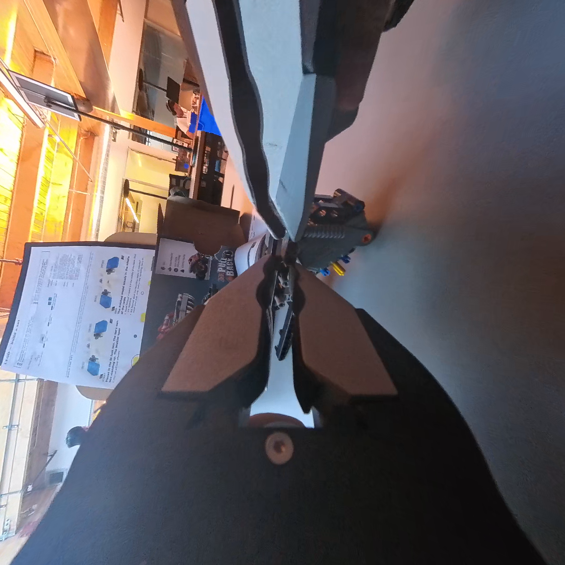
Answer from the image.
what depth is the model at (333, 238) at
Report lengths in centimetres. 13.8 centimetres
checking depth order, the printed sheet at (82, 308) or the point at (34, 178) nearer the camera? the printed sheet at (82, 308)
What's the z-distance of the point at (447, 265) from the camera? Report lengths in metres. 0.111 metres
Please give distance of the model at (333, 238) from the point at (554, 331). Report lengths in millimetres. 94 millimetres
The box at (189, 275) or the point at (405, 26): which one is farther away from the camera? the box at (189, 275)
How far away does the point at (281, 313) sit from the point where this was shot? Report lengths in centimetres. 26.1 centimetres
